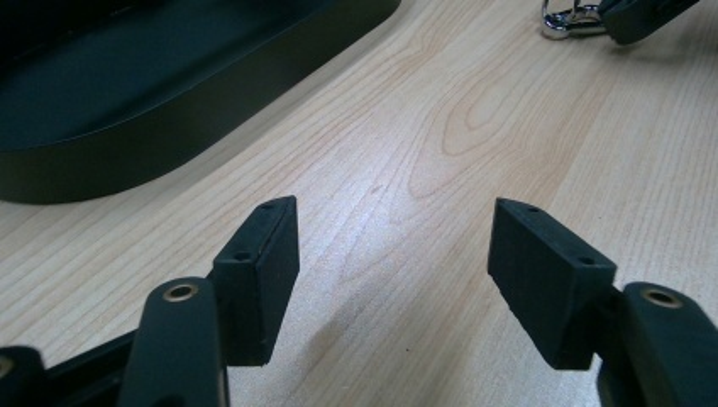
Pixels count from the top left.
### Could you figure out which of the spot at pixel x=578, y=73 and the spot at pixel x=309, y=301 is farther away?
The spot at pixel x=578, y=73

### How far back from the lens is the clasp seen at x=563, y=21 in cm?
21.9 centimeters

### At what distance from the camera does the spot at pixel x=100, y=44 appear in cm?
22.4 centimeters

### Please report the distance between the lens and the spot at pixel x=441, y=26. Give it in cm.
23.1 centimeters

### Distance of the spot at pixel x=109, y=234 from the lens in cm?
14.3 centimeters

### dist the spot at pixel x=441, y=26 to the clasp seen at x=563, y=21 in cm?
7.2 centimeters

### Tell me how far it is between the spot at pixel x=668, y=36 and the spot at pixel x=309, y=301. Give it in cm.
26.0 centimeters

